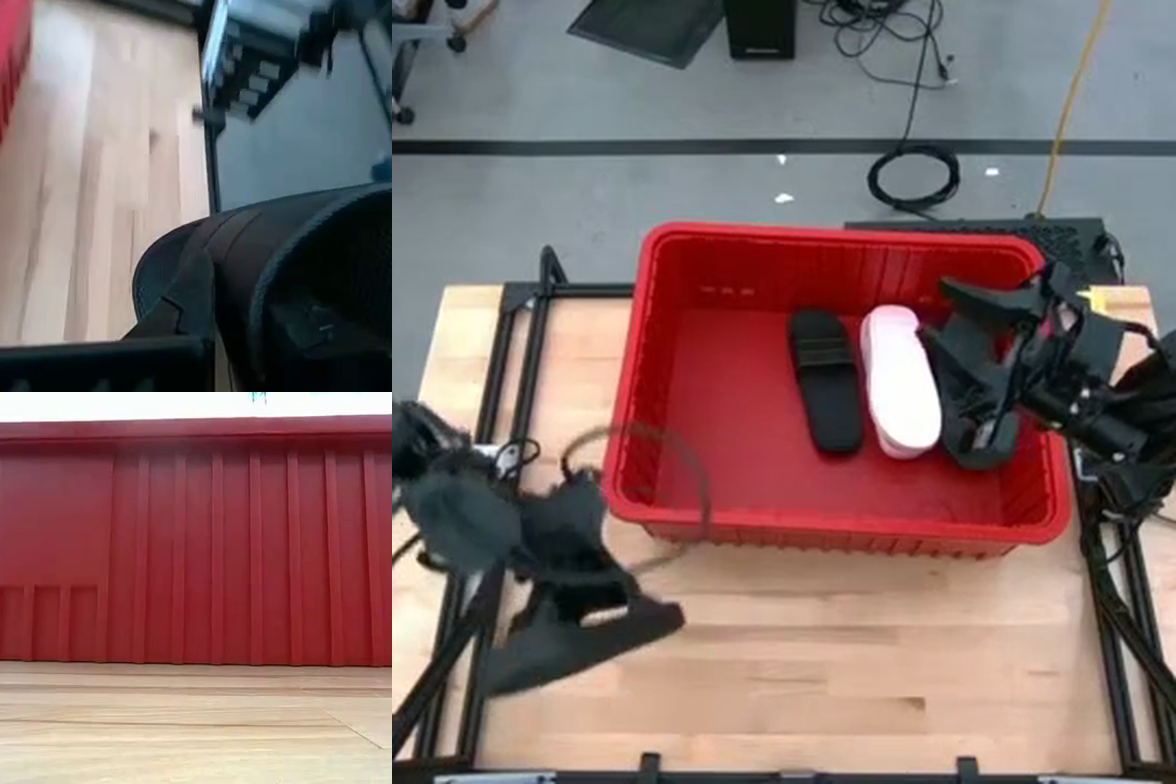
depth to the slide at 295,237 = 3.2in
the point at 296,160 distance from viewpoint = 76.6in
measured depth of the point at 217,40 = 26.4in
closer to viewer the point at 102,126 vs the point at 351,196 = the point at 351,196
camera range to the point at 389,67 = 108.0in
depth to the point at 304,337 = 2.4in
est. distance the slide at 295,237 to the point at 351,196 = 0.7in
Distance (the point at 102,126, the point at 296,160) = 60.6in
